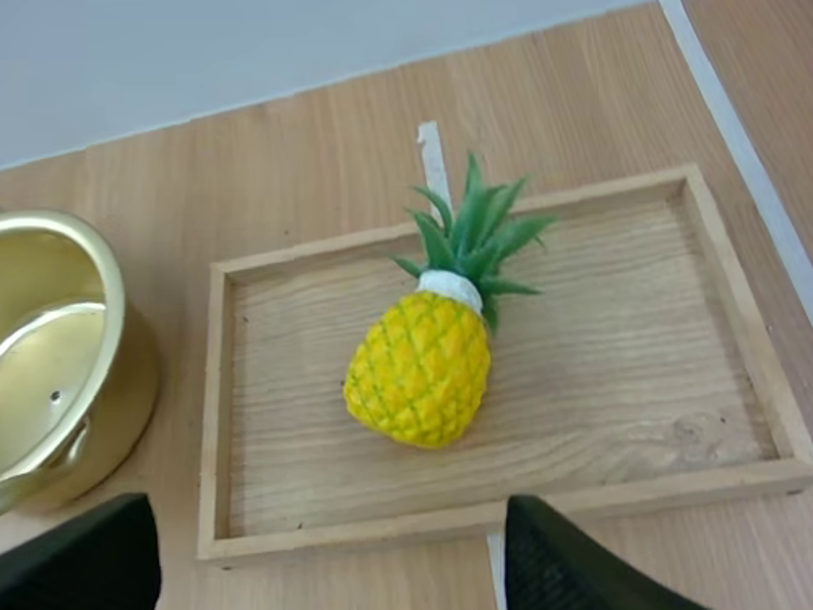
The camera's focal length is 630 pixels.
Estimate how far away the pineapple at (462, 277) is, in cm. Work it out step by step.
True size ≈ 11.8 cm
Edges: (400, 442), (497, 187)
Apparent size = √((497 − 400)² + (442 − 187)²) = 273 px
Distance from the camera = focal length × true size ÷ apparent size = 630 × 11.8 ÷ 273 = 27.2 cm
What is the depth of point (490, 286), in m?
0.278
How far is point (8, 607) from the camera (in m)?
0.075
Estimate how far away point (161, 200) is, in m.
0.415
